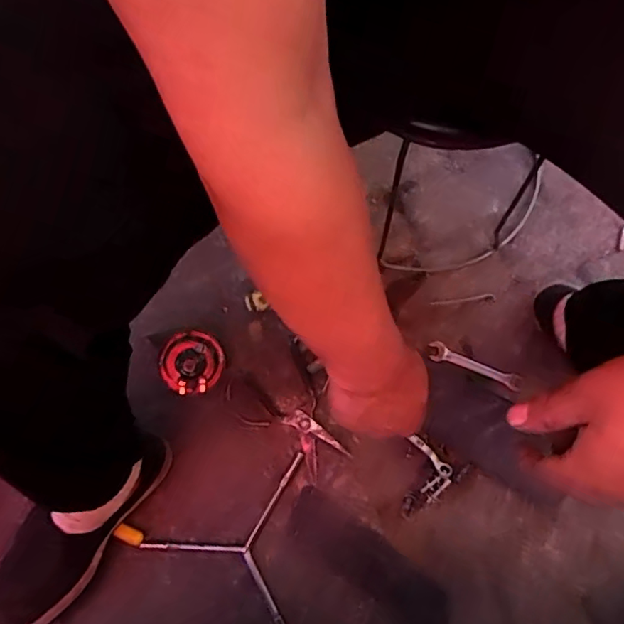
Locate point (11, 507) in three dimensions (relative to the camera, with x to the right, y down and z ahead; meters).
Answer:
(-0.403, 0.264, 0.741)

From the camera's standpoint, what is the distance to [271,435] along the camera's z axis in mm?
747

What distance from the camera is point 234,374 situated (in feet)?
2.529

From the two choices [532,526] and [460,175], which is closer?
[532,526]

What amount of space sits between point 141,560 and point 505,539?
475 millimetres

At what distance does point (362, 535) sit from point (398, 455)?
114 mm

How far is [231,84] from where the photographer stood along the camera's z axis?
23.6cm

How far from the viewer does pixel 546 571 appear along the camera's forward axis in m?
0.683

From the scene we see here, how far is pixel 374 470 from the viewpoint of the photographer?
727mm

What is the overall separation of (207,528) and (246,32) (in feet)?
2.105

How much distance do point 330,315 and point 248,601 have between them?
0.508 meters

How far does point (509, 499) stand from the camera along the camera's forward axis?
70.7 centimetres

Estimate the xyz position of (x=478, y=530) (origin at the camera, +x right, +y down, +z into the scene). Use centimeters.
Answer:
(22.0, 28.8, 69.9)

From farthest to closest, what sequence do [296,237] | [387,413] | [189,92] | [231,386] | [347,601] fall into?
[231,386] > [347,601] > [387,413] > [296,237] > [189,92]

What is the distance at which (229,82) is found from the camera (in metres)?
0.235

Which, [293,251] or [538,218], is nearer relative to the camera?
[293,251]

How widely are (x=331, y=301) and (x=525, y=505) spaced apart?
0.526m

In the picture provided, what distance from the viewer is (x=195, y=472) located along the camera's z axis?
73.2cm

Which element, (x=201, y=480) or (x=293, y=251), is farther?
(x=201, y=480)

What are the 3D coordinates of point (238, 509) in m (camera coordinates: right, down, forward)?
(-0.098, 0.265, 0.725)

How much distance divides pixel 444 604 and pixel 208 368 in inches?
16.87

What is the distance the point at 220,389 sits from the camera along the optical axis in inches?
29.94

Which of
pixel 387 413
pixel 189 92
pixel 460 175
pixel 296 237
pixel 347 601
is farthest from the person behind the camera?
pixel 460 175
